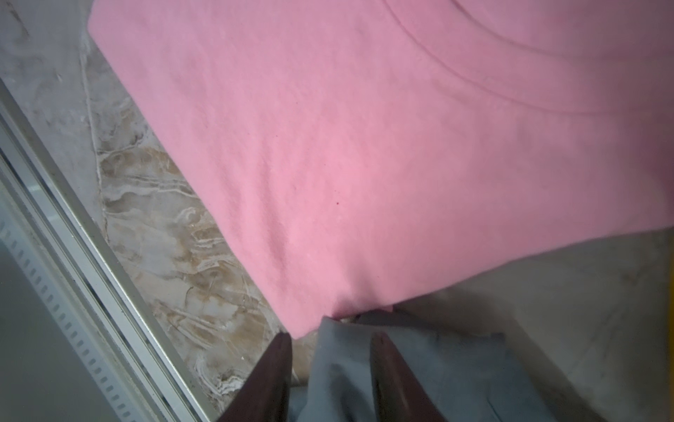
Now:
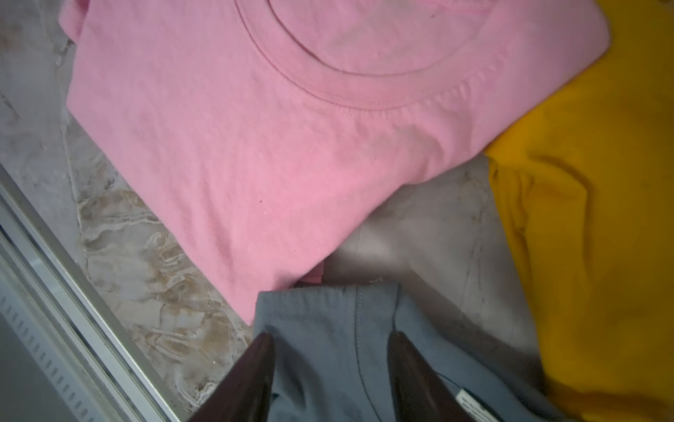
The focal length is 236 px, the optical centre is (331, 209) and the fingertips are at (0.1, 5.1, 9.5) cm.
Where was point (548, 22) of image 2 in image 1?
out of view
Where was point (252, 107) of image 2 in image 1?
[349, 73]
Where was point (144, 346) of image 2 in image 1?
[165, 324]
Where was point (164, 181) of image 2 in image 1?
[211, 153]
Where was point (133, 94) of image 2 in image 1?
[178, 27]
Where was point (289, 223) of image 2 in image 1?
[373, 239]
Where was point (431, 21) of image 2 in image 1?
out of view
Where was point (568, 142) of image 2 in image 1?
out of view
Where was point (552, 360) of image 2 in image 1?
out of view
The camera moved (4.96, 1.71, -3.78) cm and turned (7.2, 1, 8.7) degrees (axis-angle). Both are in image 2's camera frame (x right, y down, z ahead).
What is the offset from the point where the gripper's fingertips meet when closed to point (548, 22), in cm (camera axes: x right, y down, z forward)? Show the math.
In image 1: out of view, so can't triangulate
Depth by eye ≈ 9.9 cm
Right of the camera ≈ 9.1 cm
Down from the camera ≈ -7.3 cm
From the fingertips = (right, down, depth) − fingertips = (9.1, -7.3, 9.9) − (0.1, 5.1, 9.5) = (9.0, -12.4, 0.4) cm
If I closed now, would that point be between the fingertips? no
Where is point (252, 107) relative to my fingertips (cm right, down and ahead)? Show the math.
In image 1: (349, 73)
Lens distortion: small
Corrected for the turn = (349, 73) rotated by (-7.2, -1, -8.7) degrees = (327, 109)
Disparity in x = 327 − 252 = 75 px
Pixels from centre = 327 − 331 = -4 px
Depth = (focal length × move right − pixels from centre × move ahead) ÷ disparity = (236 × 4.96 − (-4) × (-3.78)) ÷ 75 = (1170.56 − 15.12) ÷ 75 = 1155.44 ÷ 75 = 15.4 cm
Right of the camera ≈ -5.1 cm
Down from the camera ≈ -6.2 cm
From the fingertips = (right, down, depth) − fingertips = (-5.1, -6.2, 15.4) − (0.1, 5.1, 9.5) = (-5.2, -11.3, 5.9) cm
If I closed now, would that point be between the fingertips? no
